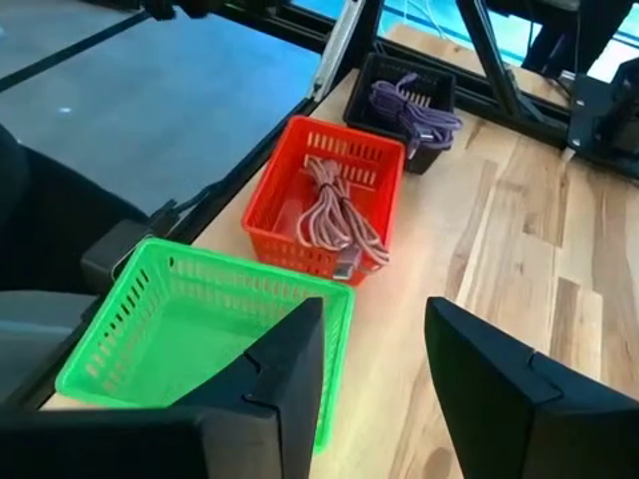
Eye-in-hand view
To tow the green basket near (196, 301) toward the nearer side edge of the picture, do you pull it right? no
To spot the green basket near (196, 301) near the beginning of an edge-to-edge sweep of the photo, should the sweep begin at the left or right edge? left
